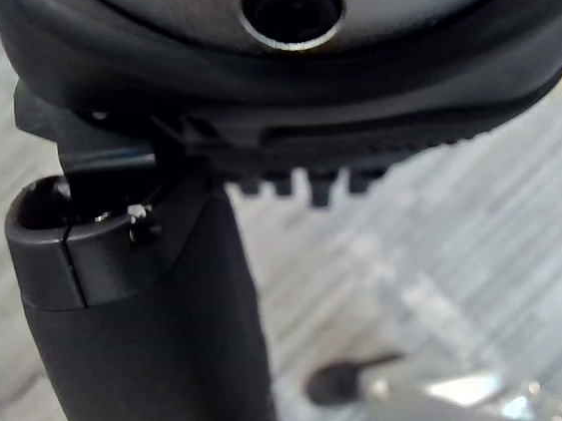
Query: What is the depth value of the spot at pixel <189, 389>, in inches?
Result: The depth of the spot at pixel <189, 389> is 2.3 in.
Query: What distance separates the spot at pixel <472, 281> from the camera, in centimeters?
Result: Measured from the camera, the spot at pixel <472, 281> is 55.3 cm away.
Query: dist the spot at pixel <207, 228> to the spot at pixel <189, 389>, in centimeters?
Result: Going straight from the spot at pixel <207, 228> to the spot at pixel <189, 389> covers 3.3 cm.
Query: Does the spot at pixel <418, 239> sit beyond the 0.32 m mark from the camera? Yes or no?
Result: yes
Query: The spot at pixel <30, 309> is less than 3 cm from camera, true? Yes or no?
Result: no
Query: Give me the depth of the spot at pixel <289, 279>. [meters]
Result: The camera sees the spot at pixel <289, 279> at a depth of 0.656 m.
